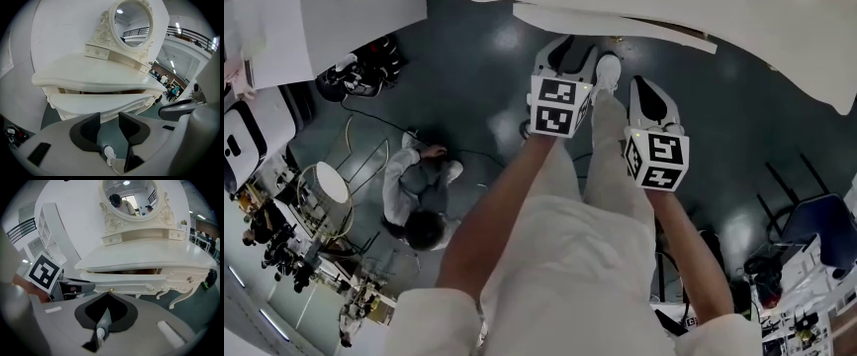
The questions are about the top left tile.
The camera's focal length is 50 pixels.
Query: Please determine whether the point at 94,66 is closer to the camera than the drawer at 99,103. Reply YES or NO.
Result: NO
Query: Give an estimate of the distance between the point at 144,109 and the drawer at 99,103. Roughly is fine. Write numbers in words.
Result: seventy-six centimetres
Query: Estimate the distance between the camera and the point at 144,109. Roughly is fine. Write numbers in words.
Result: sixty-two centimetres
Query: If I'm looking through this camera, how far away is the point at 125,65? Roughly is fine. Write numbers in words.
Result: forty-two centimetres
Query: i need the depth for the point at 80,55
Roughly is fine. Write numbers in words.
Result: thirty centimetres
Query: The point at 69,57 vs the point at 148,79: is the first one nearer the camera? Reply YES or NO.
Result: YES
